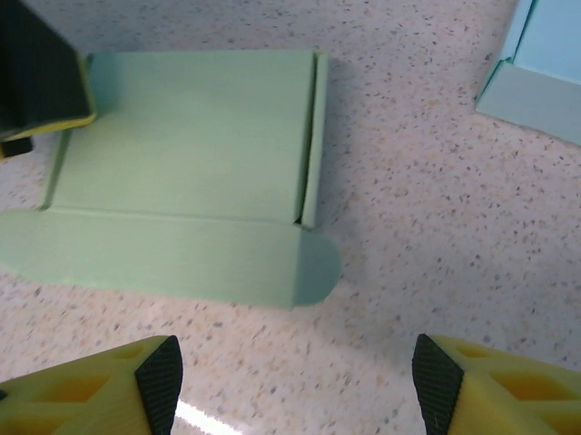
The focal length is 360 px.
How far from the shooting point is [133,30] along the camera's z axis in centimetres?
27.1

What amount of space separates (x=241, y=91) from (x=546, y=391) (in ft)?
0.606

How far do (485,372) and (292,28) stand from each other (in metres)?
0.251

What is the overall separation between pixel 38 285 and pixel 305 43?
0.797 ft

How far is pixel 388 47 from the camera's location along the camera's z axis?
238 mm

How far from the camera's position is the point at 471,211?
0.205 meters

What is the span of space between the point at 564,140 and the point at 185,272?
0.743ft

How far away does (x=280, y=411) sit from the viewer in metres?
0.192

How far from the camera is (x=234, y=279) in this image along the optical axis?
0.167 meters

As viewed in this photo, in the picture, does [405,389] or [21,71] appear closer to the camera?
[21,71]

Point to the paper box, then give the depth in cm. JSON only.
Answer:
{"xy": [186, 136], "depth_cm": 19.7}

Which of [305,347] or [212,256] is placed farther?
[305,347]

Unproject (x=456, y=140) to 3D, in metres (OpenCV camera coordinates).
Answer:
(0.101, -0.049, 0.216)

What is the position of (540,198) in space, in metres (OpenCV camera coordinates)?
(0.143, -0.013, 0.202)

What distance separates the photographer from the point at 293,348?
20.0cm

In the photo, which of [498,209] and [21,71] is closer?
[21,71]

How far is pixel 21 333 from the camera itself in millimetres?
223

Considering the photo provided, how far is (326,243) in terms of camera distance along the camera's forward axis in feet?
0.590
